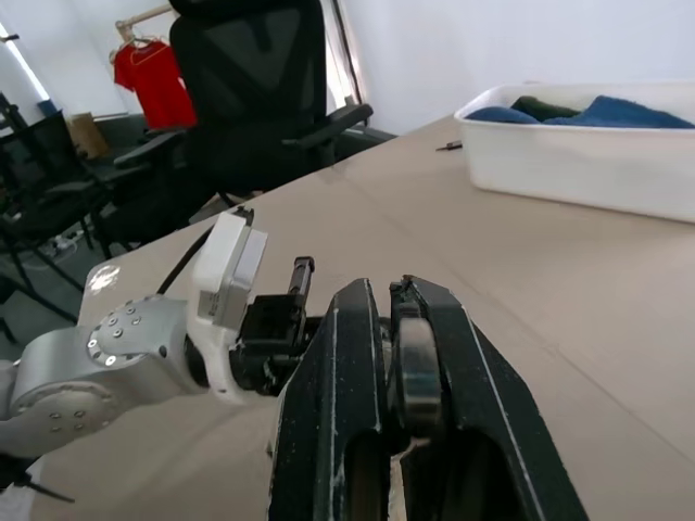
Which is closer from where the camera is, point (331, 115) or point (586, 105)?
point (586, 105)

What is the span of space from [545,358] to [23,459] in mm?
342

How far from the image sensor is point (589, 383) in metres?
0.282

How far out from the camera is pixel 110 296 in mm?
545

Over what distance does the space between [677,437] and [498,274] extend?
178 millimetres

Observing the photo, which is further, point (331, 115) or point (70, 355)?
point (331, 115)

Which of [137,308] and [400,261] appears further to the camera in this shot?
[400,261]

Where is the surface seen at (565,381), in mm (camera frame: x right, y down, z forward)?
(151, 82, 288)

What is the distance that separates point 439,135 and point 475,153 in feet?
0.742

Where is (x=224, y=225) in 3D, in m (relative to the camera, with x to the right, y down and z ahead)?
(-0.060, -0.018, 0.218)

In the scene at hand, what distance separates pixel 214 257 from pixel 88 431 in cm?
13.9

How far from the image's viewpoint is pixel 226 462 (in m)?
0.300

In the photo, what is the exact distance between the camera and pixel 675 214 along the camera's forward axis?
1.205 feet

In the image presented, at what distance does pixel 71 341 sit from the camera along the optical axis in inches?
9.86

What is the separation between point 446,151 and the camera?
2.046 ft

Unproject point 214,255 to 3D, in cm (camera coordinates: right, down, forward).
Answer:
(-6.2, -0.2, 20.9)

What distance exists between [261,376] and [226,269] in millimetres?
63

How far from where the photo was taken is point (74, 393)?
23.3 cm

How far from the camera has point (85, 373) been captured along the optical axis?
0.231m

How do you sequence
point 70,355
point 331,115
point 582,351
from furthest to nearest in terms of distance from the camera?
point 331,115 > point 582,351 > point 70,355

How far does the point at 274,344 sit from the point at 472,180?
364mm

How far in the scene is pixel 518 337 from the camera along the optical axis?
0.327 meters

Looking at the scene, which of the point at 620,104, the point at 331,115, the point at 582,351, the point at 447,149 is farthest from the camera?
the point at 331,115
